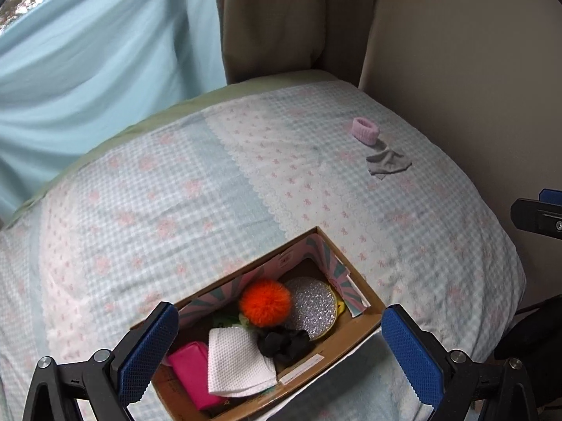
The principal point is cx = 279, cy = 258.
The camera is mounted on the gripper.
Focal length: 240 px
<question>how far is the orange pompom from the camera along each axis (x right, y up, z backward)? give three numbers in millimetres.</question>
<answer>(-23, -89, -321)</answer>
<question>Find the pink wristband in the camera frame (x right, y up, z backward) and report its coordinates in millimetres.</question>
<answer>(206, 264, -534)</answer>
